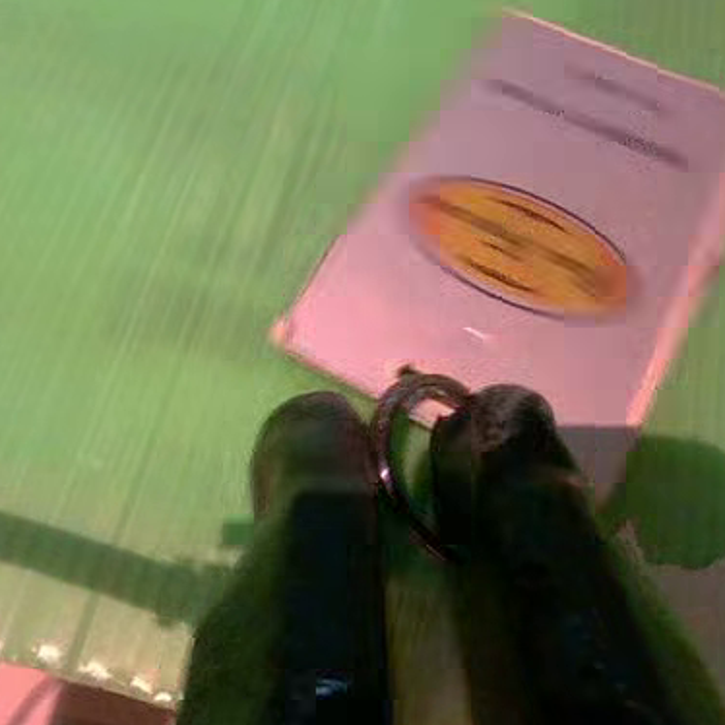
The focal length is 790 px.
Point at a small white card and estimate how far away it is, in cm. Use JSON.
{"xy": [553, 254], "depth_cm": 13.0}
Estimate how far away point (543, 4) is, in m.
0.155
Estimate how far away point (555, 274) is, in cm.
12.8
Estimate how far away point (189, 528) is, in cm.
10.9
